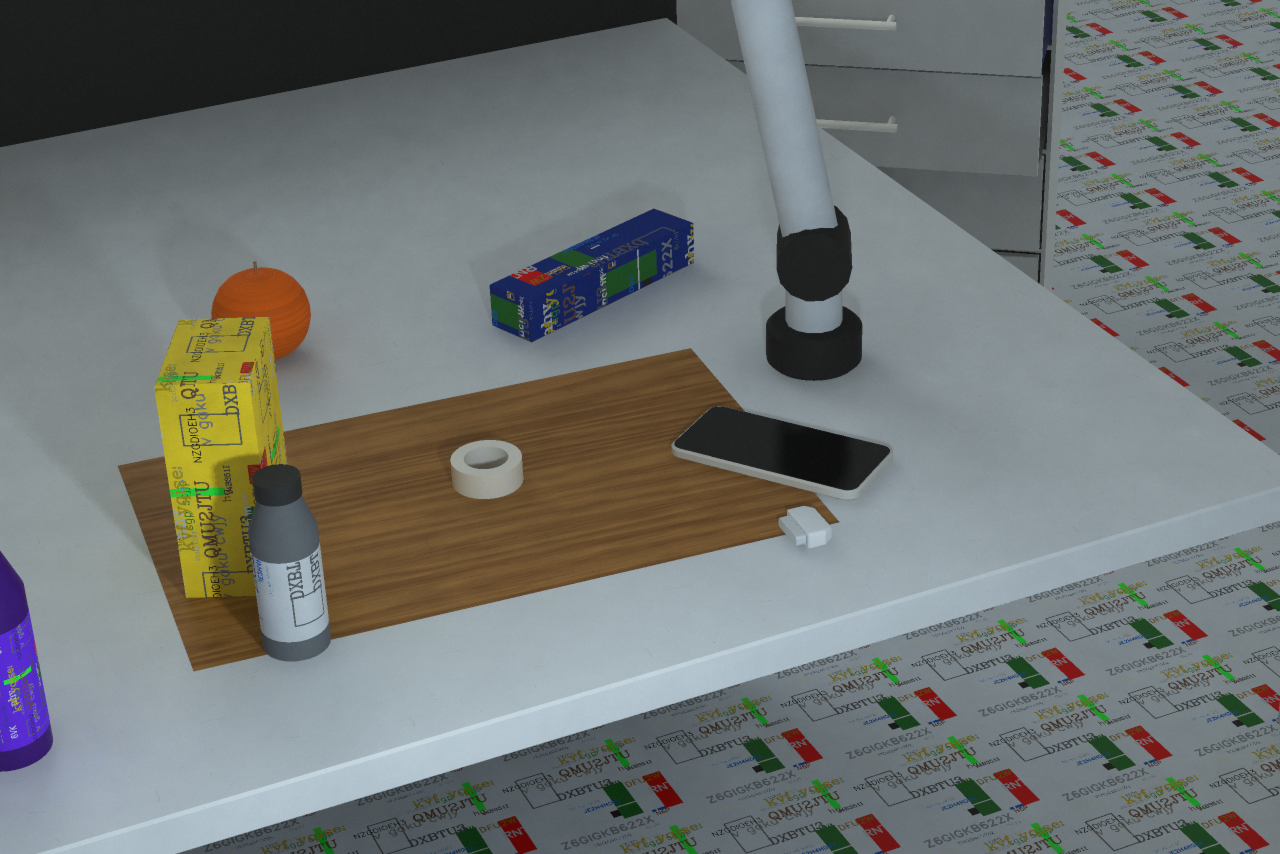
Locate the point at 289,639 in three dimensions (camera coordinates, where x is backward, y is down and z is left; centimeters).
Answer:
(-156.8, 13.6, 22.4)

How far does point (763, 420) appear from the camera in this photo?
1.811 meters

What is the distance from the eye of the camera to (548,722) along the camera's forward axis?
1533mm

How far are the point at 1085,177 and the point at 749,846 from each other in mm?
1875

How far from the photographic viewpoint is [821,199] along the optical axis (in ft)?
5.982

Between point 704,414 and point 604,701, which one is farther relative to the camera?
point 704,414

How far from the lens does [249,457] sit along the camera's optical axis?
1590 mm

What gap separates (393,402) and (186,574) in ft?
0.946

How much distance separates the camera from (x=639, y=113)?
235.6cm

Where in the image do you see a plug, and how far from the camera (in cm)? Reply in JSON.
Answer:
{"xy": [805, 527], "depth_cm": 167.1}

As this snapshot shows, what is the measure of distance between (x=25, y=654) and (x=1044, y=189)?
205.9 centimetres

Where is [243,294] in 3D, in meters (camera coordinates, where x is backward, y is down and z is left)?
(-1.897, -0.102, 0.306)

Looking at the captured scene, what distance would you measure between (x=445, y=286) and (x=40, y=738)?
66.3 centimetres

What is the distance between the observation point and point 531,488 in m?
1.754

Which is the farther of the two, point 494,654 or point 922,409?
point 922,409

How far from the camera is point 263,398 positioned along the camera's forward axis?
1.613m

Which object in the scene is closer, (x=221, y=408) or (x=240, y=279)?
(x=221, y=408)

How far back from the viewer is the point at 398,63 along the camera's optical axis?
247.5cm
